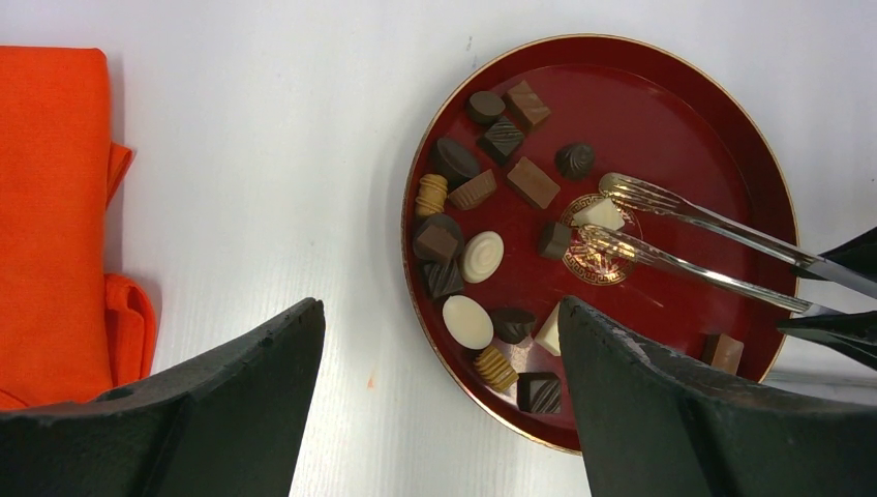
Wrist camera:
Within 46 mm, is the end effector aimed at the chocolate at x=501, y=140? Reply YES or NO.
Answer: NO.
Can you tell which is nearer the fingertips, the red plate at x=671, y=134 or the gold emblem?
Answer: It's the gold emblem that's closer.
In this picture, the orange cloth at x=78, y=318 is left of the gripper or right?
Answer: Looks like left.
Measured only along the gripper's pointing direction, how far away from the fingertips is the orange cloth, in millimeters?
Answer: 55 mm in the pointing direction.
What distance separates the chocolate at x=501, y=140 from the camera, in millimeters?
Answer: 317 mm.
